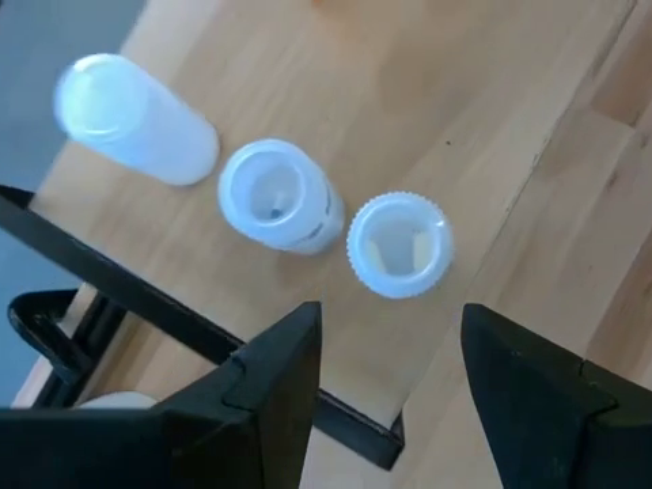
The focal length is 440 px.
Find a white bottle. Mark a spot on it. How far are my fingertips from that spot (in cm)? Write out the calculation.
Where the fingertips would meet: at (400, 325), depth ≈ 11.0 cm
White bottle: at (122, 114), depth ≈ 14.4 cm
Ahead = object depth - fingertip depth = 14.4 - 11.0 = 3.4 cm
Right of the fingertips ≈ -8.8 cm
Down from the fingertips ≈ -6.3 cm
Distance = sqrt(ahead^2 + right^2 + down^2) = sqrt(3.4^2 + (-8.8)^2 + (-6.3)^2) = 11.3 cm
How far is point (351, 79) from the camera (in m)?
0.199
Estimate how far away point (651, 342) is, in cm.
31.8
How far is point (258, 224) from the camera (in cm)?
13.3
